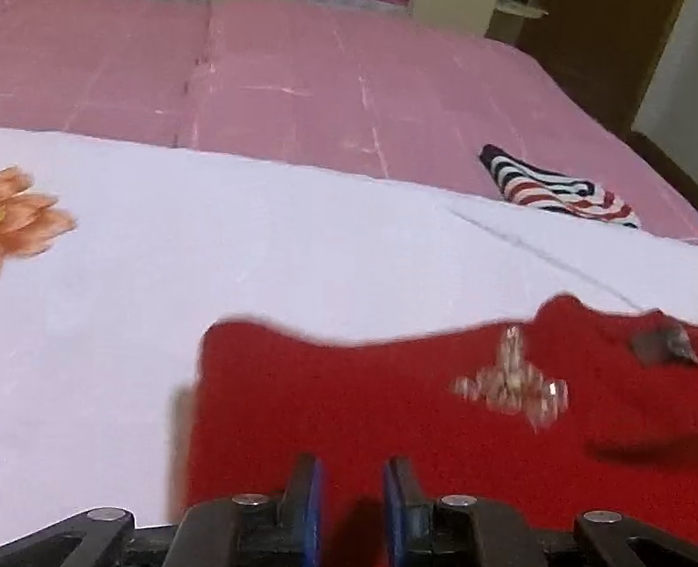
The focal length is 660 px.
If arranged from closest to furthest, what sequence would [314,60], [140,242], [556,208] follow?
[140,242] < [556,208] < [314,60]

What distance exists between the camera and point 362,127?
1.055m

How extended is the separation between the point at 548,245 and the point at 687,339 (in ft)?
0.323

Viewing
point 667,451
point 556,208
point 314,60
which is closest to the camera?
point 667,451

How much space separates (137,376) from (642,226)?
39.05 inches

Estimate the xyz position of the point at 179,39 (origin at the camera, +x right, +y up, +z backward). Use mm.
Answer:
(-399, 580, -1455)

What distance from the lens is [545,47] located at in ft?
9.713

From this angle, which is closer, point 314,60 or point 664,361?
point 664,361

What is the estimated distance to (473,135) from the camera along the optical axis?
3.809ft

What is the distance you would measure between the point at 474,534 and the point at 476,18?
8.660ft

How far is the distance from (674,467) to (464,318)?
11.3 cm

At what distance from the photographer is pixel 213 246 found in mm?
292

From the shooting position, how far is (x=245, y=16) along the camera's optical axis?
1.549m

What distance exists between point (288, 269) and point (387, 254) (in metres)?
0.054

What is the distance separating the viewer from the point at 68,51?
1.269 metres

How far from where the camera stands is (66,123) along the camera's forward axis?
0.993 metres

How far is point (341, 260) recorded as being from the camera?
0.308m

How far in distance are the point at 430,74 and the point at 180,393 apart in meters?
1.308

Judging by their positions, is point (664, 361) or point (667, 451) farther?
point (664, 361)

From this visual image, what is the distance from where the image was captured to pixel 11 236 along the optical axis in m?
0.261

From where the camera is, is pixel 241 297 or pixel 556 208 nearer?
pixel 241 297

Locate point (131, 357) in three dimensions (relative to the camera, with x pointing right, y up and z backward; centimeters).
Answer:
(-7.8, -2.6, -22.9)

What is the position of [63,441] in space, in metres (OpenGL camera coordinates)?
(-0.091, -0.049, -0.192)
